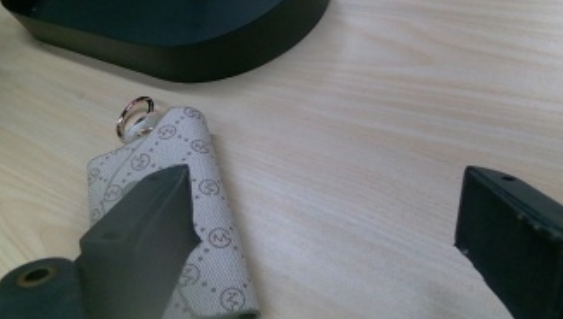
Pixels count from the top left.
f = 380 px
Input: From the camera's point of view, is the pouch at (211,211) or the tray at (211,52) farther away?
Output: tray
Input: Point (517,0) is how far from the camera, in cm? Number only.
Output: 20.1
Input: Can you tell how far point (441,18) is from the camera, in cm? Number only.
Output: 21.0
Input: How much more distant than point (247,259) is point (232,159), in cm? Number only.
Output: 3.2
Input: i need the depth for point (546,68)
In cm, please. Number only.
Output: 17.3
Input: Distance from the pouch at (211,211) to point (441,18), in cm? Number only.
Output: 16.6
